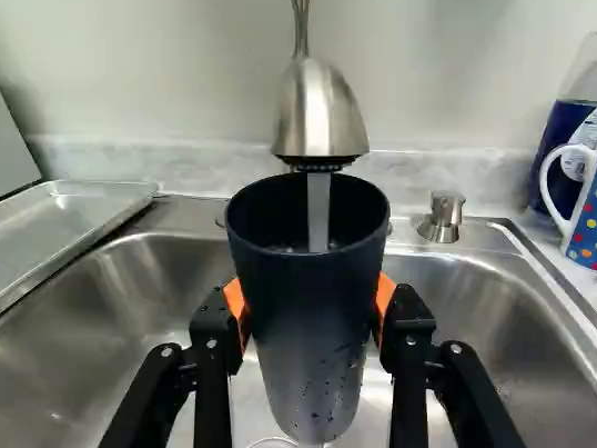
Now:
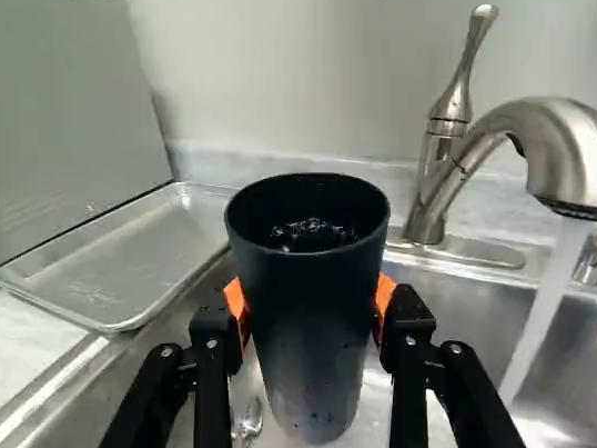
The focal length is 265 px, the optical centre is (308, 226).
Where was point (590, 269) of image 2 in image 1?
[444, 230]
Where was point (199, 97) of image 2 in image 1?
[59, 83]
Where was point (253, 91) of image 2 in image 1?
[118, 74]
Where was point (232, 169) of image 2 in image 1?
[110, 162]
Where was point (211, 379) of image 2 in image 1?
on the gripper
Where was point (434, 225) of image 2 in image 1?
hidden
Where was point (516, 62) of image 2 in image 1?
[368, 37]
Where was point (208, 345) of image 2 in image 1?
on the gripper
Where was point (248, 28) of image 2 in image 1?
[97, 4]
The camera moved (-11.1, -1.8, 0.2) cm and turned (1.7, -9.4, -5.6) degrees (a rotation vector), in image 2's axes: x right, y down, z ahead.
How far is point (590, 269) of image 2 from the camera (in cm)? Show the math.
Match in image 1: (444, 230)
Lens distortion: too large to triangulate
Depth by eye: about 31.3 cm
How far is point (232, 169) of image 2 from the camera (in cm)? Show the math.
Match in image 1: (110, 162)
Lens distortion: small
Without the rotation = (110, 162) rotated by (-1.7, 9.4, 5.6) degrees = (178, 161)
Disparity in x = 178 - 232 = -54 px
Pixels from centre = 178 - 308 = -130 px
Depth = (focal length * move right - pixels from centre * move ahead) / disparity = (265 * (-11.1) - (-130) * 0.2) / (-54) = (-2941.5 - (-26)) / (-54) = -2915.5 / (-54) = 54.0 cm
